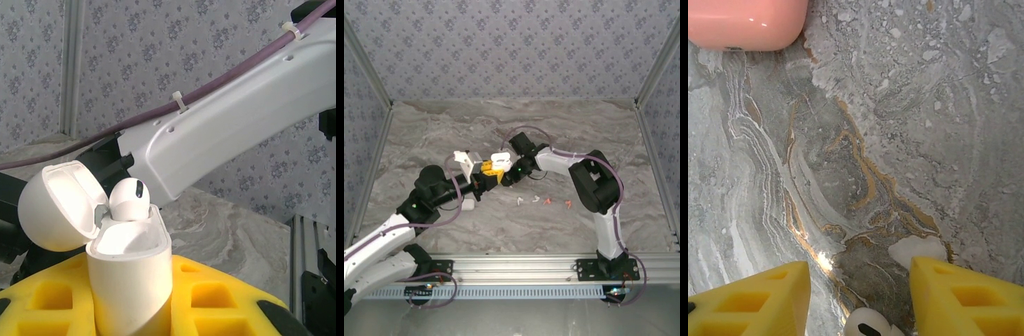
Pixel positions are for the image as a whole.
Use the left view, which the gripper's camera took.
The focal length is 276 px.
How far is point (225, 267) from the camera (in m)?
0.494
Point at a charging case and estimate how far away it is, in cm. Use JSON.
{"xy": [129, 280], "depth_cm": 6.0}
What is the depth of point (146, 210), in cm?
9.2
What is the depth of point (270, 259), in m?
0.532
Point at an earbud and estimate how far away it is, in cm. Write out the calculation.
Position in the image: (129, 199)
Edge pixels: (109, 199), (149, 199)
Size in the image = 149 - 109 = 40 px
Real size: about 1.4 cm
Depth = focal length * real size / size in the image = 276 * 1.4 / 40 = 9.7 cm
